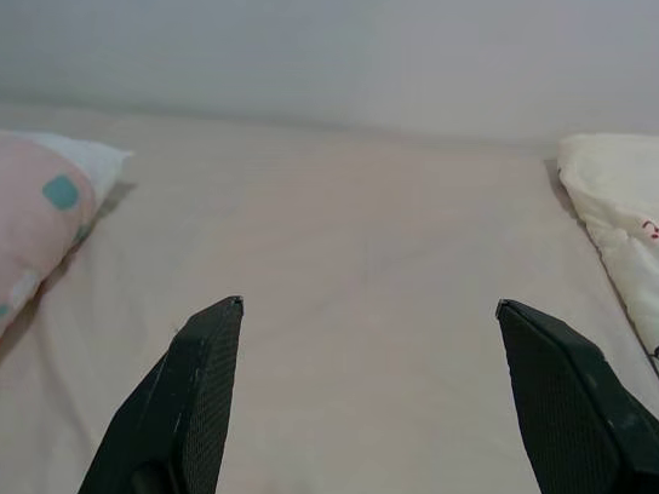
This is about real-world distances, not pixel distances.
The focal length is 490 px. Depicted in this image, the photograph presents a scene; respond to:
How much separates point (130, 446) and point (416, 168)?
29.95 inches

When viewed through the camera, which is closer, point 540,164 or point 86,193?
point 86,193

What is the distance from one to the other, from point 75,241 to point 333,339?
12.45 inches

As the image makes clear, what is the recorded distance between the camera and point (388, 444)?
427 millimetres

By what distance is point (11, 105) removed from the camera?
0.863 m

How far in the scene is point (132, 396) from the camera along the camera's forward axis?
75 mm

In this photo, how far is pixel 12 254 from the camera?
0.452m

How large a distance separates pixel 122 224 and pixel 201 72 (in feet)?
1.098

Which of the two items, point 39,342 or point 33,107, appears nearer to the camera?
point 39,342

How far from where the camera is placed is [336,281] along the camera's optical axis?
580mm

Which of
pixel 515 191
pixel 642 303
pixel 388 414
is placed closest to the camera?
pixel 388 414

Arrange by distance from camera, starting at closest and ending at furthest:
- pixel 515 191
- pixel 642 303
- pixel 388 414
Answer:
pixel 388 414 → pixel 642 303 → pixel 515 191

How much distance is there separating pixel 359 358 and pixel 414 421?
8.3 cm

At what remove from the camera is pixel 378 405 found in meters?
0.457

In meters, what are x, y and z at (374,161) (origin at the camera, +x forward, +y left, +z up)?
(0.805, -0.073, 0.137)

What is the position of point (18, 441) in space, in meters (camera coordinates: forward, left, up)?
(0.409, 0.261, -0.163)

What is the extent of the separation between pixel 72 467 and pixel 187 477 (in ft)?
1.325

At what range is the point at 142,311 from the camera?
0.523 m

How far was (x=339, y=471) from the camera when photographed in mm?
406

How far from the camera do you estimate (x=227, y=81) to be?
838mm

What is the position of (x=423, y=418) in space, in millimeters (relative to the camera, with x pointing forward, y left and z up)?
(448, -85, -156)

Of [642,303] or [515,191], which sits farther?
[515,191]
